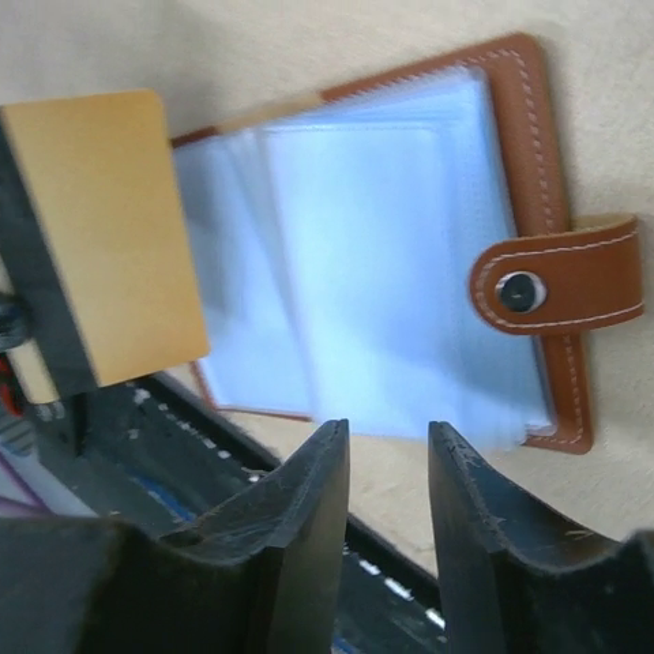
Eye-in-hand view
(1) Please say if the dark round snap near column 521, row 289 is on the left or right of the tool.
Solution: I'm going with right.
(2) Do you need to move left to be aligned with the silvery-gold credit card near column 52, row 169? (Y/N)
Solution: Y
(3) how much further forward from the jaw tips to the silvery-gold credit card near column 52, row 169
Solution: 4.8 centimeters or so.
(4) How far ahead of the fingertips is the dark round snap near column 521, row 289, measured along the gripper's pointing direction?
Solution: Roughly 0.7 centimeters ahead of the tips.
